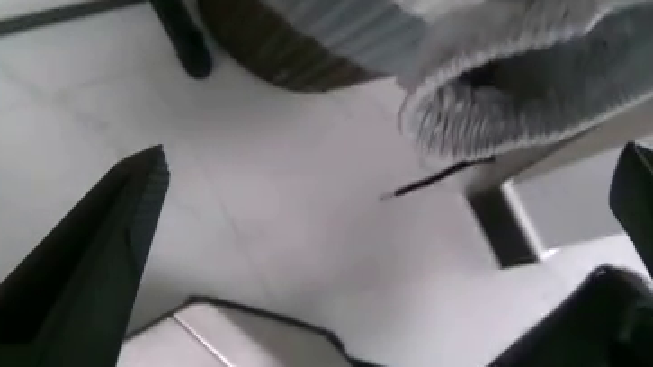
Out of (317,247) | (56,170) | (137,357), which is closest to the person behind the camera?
(137,357)

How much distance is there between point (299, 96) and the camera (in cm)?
94.7

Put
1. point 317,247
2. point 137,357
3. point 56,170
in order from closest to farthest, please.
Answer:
1. point 137,357
2. point 56,170
3. point 317,247

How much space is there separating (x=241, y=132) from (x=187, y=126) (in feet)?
0.267

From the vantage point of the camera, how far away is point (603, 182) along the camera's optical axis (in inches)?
32.48

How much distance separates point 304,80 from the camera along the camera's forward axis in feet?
2.867

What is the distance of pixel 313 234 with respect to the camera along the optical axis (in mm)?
887

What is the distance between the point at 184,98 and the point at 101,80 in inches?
4.52

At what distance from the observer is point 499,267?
102.1 centimetres

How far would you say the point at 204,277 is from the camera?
0.796 meters

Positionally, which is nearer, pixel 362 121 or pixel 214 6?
pixel 214 6

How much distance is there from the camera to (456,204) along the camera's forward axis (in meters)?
1.024

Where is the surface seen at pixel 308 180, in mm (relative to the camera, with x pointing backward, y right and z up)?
(-909, -26, 4)

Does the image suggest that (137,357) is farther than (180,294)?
No

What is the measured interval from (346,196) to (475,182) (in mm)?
269

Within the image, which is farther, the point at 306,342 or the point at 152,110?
the point at 152,110

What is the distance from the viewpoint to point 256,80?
3.013 feet

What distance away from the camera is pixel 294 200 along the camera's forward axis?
2.916 ft

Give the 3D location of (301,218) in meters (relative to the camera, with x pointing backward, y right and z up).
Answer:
(-0.886, -0.036, -0.053)

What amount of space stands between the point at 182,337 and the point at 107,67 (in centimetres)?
45.6

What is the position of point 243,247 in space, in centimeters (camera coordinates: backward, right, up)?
(-83.3, -11.6, -9.1)

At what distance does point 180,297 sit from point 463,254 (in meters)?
0.485

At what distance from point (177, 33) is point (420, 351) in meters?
0.607
